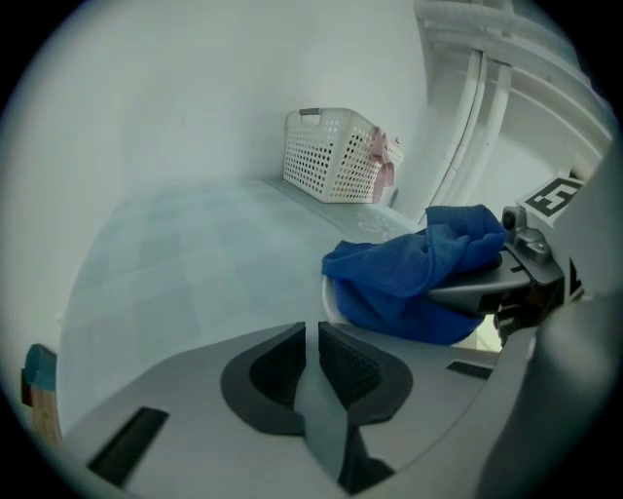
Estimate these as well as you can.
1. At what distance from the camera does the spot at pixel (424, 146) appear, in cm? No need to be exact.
That's 80 centimetres.
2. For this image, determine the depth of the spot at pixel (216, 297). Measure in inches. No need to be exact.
The spot at pixel (216, 297) sits about 5 inches away.
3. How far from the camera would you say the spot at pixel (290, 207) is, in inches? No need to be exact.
Its depth is about 12 inches.
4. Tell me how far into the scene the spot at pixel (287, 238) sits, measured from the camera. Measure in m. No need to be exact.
Roughly 0.21 metres.
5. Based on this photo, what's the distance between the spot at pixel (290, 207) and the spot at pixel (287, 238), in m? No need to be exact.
About 0.12 metres, straight-line.
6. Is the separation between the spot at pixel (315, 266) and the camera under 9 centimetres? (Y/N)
N
